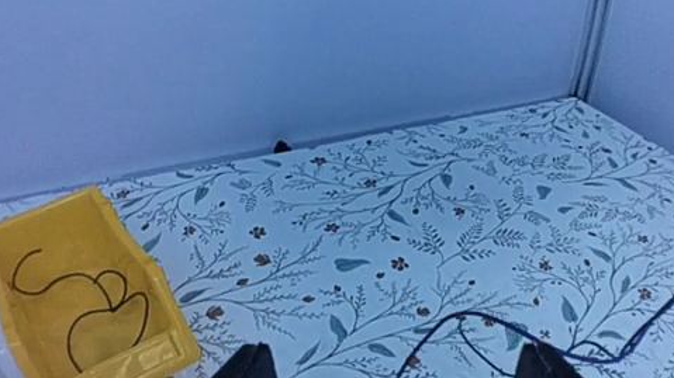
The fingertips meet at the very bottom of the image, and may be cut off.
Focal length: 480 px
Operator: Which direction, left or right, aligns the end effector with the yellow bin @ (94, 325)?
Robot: Left
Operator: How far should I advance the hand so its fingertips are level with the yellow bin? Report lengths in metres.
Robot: 0.151 metres
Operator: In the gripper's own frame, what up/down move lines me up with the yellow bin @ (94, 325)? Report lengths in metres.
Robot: 0.195 metres down
